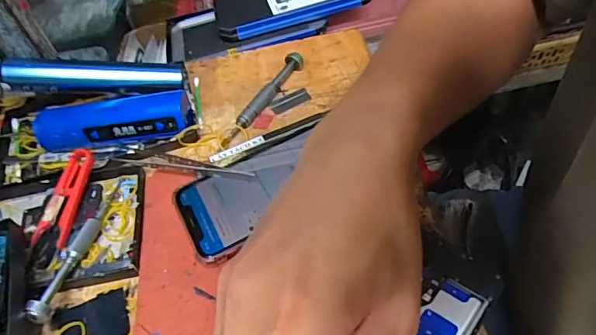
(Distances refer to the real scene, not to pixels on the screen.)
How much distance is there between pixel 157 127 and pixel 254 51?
14.1 cm

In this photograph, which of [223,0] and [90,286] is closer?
[90,286]

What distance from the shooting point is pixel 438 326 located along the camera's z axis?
0.277m

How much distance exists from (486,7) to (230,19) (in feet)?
1.109

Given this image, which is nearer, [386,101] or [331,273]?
[331,273]

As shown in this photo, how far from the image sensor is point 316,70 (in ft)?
1.477

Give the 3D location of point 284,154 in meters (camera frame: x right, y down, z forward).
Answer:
(-0.011, -0.010, 0.371)

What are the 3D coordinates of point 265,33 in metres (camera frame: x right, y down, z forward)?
(-0.035, -0.144, 0.499)

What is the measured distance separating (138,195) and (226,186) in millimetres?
76

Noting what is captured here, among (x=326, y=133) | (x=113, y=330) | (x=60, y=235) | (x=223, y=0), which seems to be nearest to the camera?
(x=326, y=133)

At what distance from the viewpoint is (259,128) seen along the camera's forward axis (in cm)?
41.0

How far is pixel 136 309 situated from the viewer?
0.318m

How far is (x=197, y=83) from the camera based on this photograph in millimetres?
452

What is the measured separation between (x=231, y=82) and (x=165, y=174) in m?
0.123

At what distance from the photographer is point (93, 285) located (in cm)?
33.4

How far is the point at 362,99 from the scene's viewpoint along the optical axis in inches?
9.32

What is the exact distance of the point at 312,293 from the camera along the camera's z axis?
156 mm

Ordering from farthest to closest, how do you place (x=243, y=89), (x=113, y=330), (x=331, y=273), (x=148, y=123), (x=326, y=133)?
(x=243, y=89) → (x=148, y=123) → (x=113, y=330) → (x=326, y=133) → (x=331, y=273)

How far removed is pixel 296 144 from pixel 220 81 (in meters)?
0.130

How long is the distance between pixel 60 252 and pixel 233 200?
13.5cm

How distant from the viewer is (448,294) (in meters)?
0.288

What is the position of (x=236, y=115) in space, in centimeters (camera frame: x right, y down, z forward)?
(-5.7, -4.8, 42.8)

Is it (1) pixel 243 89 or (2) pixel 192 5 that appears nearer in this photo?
(1) pixel 243 89
